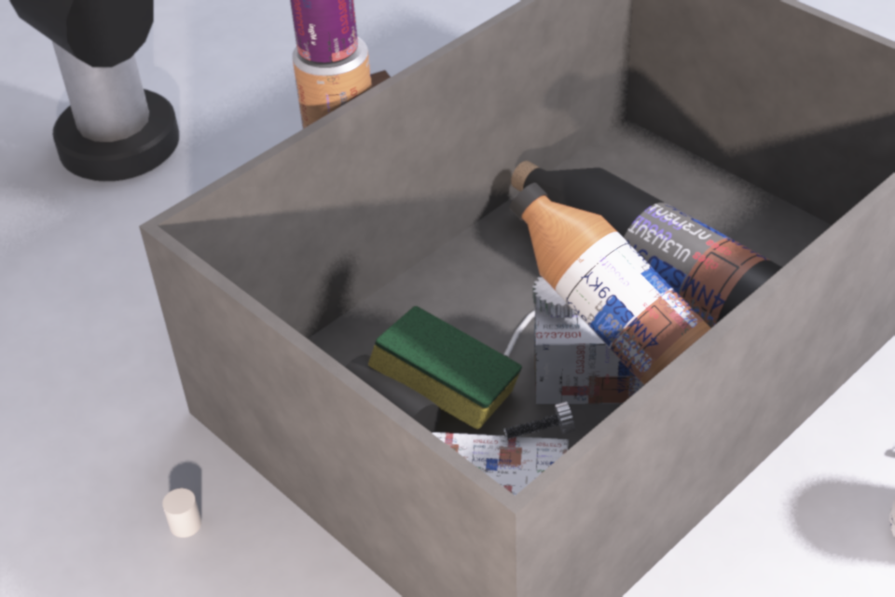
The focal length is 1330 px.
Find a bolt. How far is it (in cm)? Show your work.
Position in the image: (549, 422)
Endpoints: (505, 432), (571, 416)
Apparent size = √((571 - 505)² + (432 - 416)²) = 68 px
Physical size ≈ 5.4 cm
Distance from the camera = focal length × physical size / apparent size = 1330 × 5.4 / 68 = 105.6 cm
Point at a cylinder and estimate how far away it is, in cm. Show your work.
Position in the image: (182, 512)
Endpoints: (174, 489), (189, 536)
Apparent size = √((189 - 174)² + (536 - 489)²) = 49 px
Physical size ≈ 4.0 cm
Distance from the camera = focal length × physical size / apparent size = 1330 × 4.0 / 49 = 108.6 cm
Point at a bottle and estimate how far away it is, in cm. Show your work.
Position in the image: (609, 284)
Endpoints: (569, 304), (630, 246)
Apparent size = √((630 - 569)² + (304 - 246)²) = 84 px
Physical size ≈ 6.5 cm
Distance from the camera = focal length × physical size / apparent size = 1330 × 6.5 / 84 = 102.9 cm
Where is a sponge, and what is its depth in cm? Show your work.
Position in the image: (445, 366)
Endpoints: (386, 331), (504, 400)
Apparent size = √((504 - 386)² + (400 - 331)²) = 137 px
Physical size ≈ 11.7 cm
Distance from the camera = focal length × physical size / apparent size = 1330 × 11.7 / 137 = 113.6 cm
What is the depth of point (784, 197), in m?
1.349
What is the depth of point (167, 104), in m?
1.464
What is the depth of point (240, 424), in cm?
110.1
